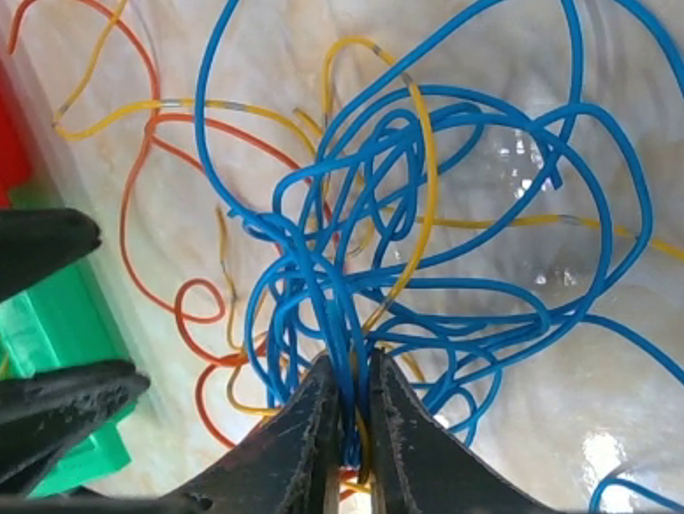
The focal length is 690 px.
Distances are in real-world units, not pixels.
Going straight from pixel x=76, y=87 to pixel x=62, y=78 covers 0.009 metres.
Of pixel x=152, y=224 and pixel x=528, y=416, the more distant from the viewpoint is pixel x=152, y=224.
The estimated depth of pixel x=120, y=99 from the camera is 0.237 metres.
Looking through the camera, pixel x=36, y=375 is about 0.156 metres away.
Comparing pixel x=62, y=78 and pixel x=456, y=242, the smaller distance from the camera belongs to pixel x=456, y=242.
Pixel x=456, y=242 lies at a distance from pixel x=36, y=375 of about 0.100 metres.
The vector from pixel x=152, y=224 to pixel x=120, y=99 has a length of 0.047 metres.
